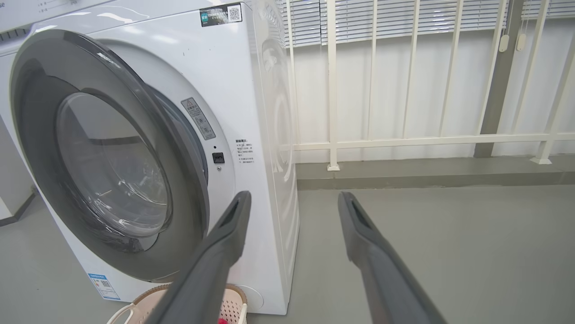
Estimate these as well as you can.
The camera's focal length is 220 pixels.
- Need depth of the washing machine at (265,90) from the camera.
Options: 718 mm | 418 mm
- 418 mm
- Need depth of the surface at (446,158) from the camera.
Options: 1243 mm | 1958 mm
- 1243 mm
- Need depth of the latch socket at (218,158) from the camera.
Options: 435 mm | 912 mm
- 435 mm
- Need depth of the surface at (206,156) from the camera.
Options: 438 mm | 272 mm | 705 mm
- 438 mm
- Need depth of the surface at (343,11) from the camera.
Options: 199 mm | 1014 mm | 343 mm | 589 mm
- 1014 mm
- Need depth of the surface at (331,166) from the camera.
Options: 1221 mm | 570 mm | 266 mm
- 1221 mm
